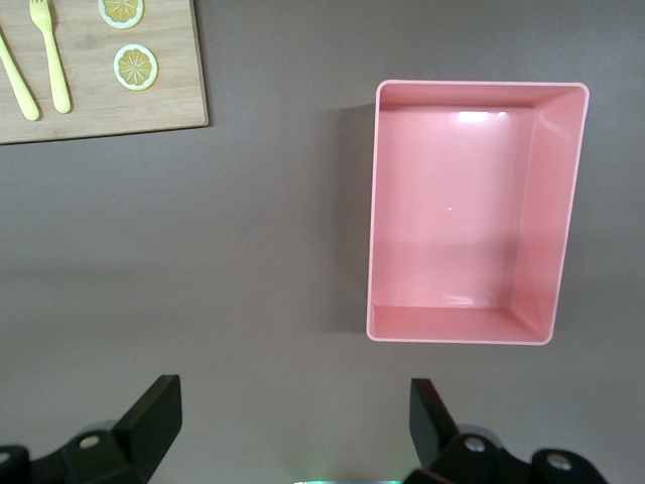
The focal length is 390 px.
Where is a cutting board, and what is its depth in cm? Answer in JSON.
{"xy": [106, 108], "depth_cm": 54.0}
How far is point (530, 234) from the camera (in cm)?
54.3
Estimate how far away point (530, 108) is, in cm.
52.6
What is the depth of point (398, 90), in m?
0.47
